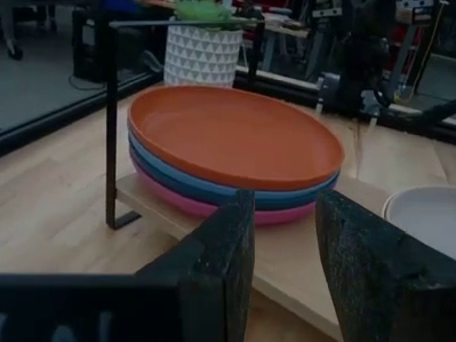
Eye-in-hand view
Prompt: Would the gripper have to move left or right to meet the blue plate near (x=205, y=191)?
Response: left

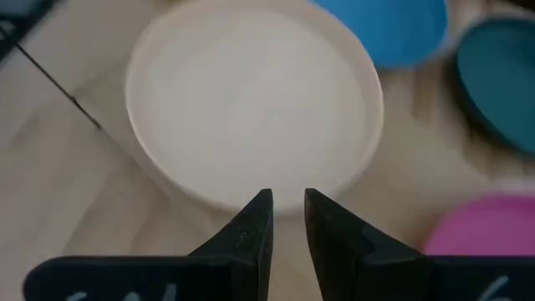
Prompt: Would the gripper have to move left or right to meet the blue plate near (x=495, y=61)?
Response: right

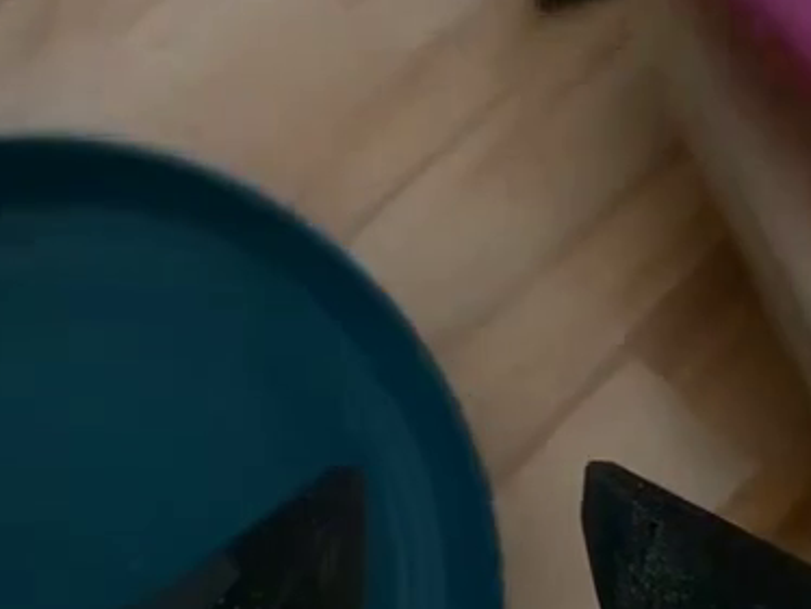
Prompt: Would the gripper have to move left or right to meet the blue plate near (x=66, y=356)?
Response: left

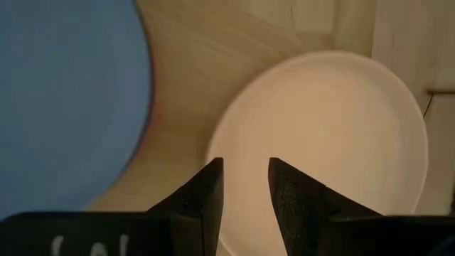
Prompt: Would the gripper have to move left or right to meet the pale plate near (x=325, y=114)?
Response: right

